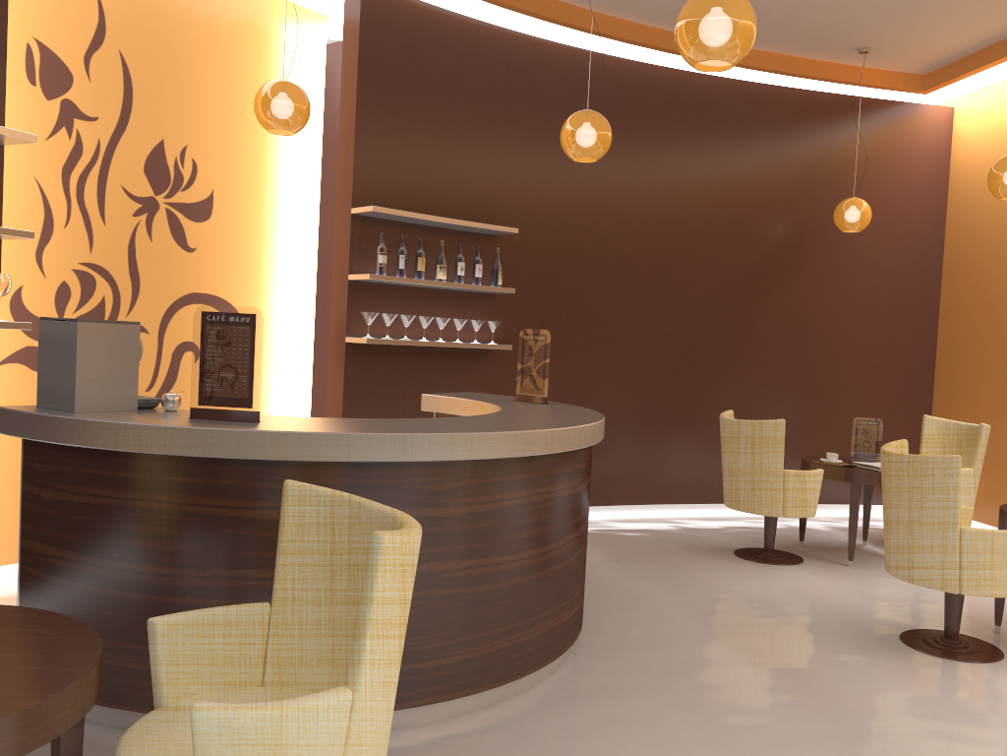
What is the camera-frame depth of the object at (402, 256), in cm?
602.8
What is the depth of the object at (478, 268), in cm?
644.7
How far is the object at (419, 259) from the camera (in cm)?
613.3
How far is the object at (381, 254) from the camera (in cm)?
591.0
